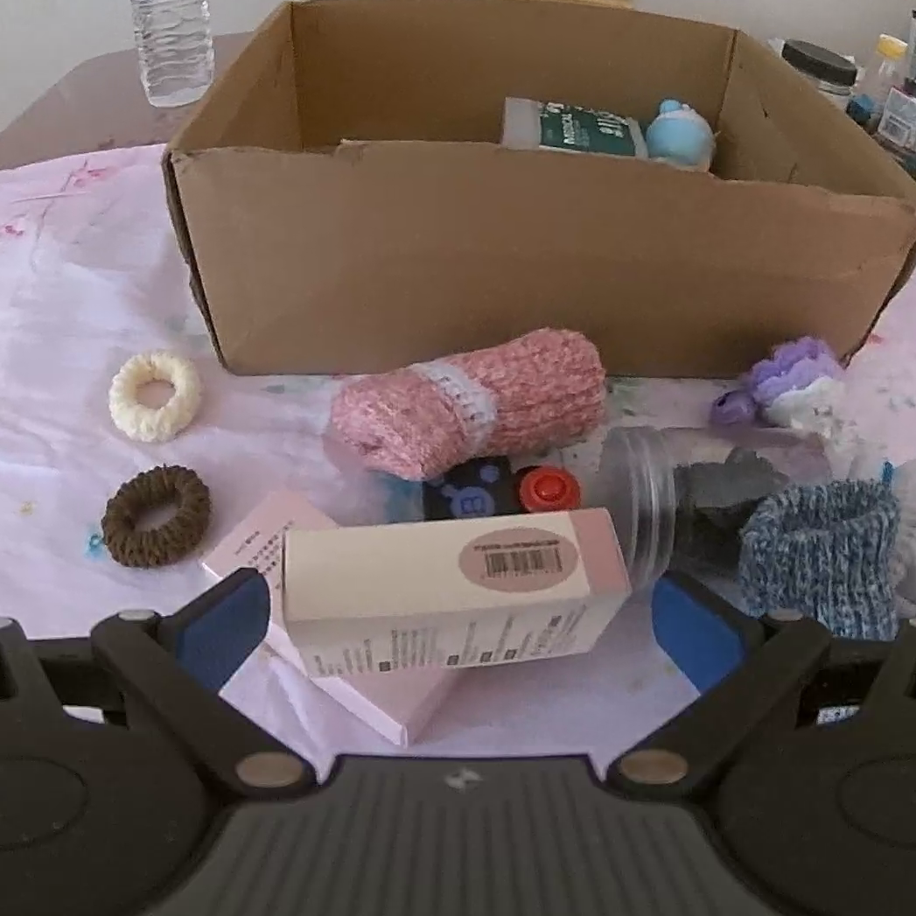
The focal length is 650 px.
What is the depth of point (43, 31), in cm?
107.7
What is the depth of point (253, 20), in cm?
114.8
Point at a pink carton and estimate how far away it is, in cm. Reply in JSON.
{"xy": [442, 577], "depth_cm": 14.1}
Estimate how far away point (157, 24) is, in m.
0.408
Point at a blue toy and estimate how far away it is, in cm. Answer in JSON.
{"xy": [678, 131], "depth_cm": 36.2}
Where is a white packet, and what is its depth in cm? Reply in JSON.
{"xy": [576, 123], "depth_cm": 34.9}
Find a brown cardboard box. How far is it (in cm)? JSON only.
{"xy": [537, 254], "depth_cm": 22.1}
